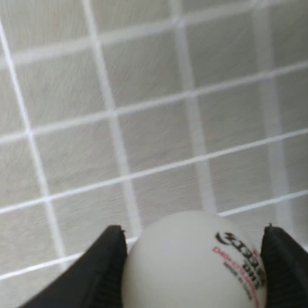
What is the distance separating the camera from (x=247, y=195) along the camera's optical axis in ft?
0.862

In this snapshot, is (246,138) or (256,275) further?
(246,138)

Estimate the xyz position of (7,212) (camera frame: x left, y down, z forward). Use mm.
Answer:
(92, 37, 253)

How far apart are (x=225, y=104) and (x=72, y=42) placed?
10.3 centimetres

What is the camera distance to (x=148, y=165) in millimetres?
256

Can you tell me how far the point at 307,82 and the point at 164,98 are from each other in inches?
3.79

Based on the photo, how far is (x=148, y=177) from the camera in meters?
0.257

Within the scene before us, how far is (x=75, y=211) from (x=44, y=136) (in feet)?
0.172

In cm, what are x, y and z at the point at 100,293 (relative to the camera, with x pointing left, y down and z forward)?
(1.2, 3.1, 8.7)

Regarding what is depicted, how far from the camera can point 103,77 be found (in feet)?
0.807

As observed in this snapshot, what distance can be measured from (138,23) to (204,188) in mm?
115

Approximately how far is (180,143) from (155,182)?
3.1 centimetres

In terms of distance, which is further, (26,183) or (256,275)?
(26,183)

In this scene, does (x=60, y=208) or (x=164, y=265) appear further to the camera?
(x=60, y=208)

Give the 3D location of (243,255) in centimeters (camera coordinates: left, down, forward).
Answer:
(-2.3, 2.7, 10.0)

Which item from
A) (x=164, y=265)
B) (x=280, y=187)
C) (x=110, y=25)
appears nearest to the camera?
(x=164, y=265)

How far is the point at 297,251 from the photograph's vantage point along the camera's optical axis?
9.5cm

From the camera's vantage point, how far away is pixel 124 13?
0.241 meters

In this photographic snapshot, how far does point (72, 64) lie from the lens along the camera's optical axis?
244mm

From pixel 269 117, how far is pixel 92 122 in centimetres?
11.7

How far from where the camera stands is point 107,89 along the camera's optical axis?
24.7 centimetres

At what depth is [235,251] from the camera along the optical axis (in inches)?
3.92

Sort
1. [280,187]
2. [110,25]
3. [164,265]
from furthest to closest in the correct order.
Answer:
[280,187] → [110,25] → [164,265]
